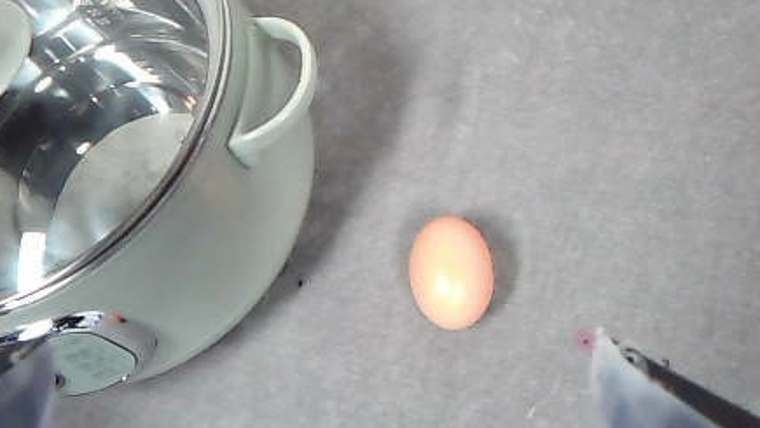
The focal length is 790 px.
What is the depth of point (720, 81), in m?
0.425
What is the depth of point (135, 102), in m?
0.491
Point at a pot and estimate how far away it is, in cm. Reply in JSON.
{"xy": [60, 154], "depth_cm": 49.7}
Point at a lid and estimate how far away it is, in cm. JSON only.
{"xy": [18, 109], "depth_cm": 48.0}
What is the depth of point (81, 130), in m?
0.497
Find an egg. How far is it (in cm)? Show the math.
Location: (449, 262)
Edge pixels: (451, 217), (451, 329)
Size in pixels = 329 - 217 = 112 px
Physical size ~ 5.7 cm
Depth = focal length * physical size / size in pixels = 790 * 5.7 / 112 = 40.2 cm
